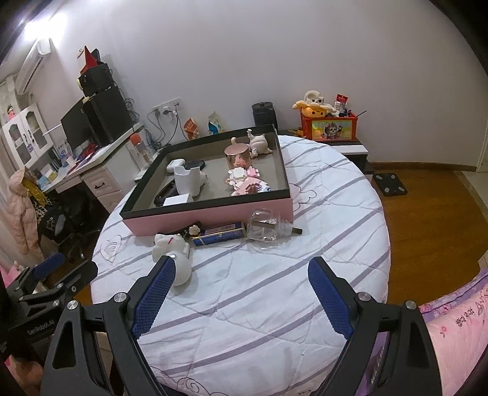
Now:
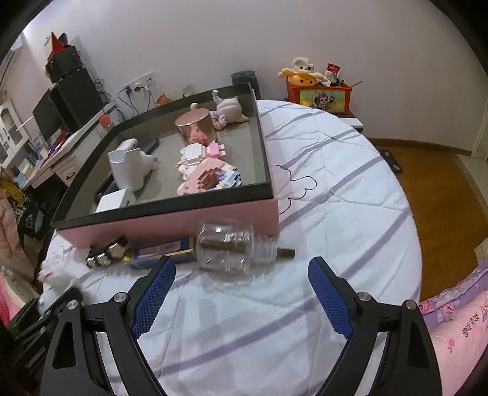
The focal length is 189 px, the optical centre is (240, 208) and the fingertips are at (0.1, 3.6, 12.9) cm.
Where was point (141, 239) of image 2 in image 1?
[207, 223]
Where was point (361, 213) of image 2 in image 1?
[344, 211]
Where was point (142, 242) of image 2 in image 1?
[208, 225]
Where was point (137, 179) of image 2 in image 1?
[196, 188]
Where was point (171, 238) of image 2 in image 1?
[227, 223]
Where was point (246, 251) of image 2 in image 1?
[274, 228]
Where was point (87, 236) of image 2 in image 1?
[156, 223]
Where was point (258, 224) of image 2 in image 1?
[282, 213]
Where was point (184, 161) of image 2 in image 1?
[232, 178]
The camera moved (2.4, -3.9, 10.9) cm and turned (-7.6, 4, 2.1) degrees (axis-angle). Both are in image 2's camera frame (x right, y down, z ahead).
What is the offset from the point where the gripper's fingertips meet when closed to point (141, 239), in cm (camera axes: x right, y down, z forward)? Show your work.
Match in image 1: (207, 223)
Lens distortion: too large to triangulate
Depth by eye ≈ 15.6 cm
Right of the camera ≈ -9.2 cm
Down from the camera ≈ 2.9 cm
Offset = (right, down, depth) − fingertips = (-9.2, 2.9, 15.6) − (0.1, 3.6, 12.9) = (-9.3, -0.7, 2.7) cm
Would closing now pinch that exact spot? no
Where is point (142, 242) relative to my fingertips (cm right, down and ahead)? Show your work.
Match in image 1: (208, 225)
Lens distortion: too large to triangulate
Depth by eye ≈ 16.0 cm
Right of the camera ≈ -9.3 cm
Down from the camera ≈ 3.2 cm
Offset = (right, down, depth) − fingertips = (-9.3, 3.2, 16.0) − (0.1, 3.6, 12.9) = (-9.4, -0.4, 3.1) cm
Would closing now pinch that exact spot? no
